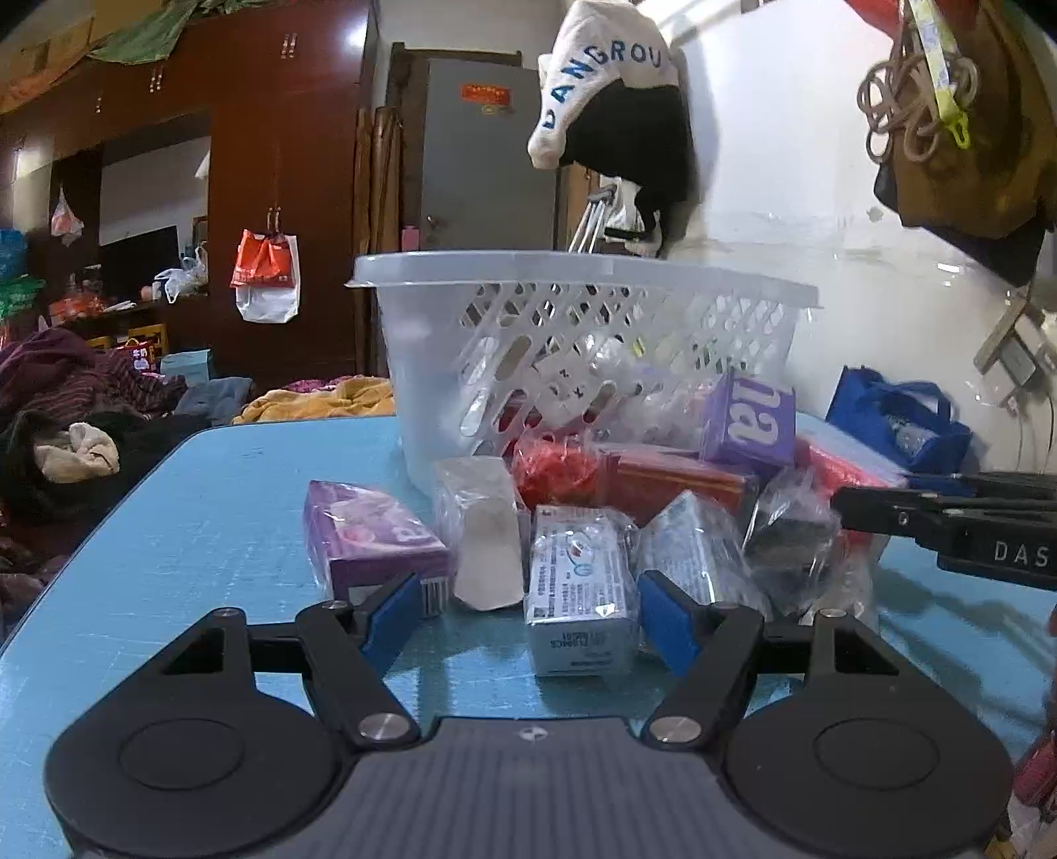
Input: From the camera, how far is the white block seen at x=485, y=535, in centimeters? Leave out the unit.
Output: 17.3
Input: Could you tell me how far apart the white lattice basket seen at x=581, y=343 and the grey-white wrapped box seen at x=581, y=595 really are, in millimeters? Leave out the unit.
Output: 137
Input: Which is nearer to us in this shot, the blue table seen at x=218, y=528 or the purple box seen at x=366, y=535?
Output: purple box
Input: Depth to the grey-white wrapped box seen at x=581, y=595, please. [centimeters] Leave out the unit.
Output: 14.0
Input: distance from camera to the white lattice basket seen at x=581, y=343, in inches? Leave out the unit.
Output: 9.3
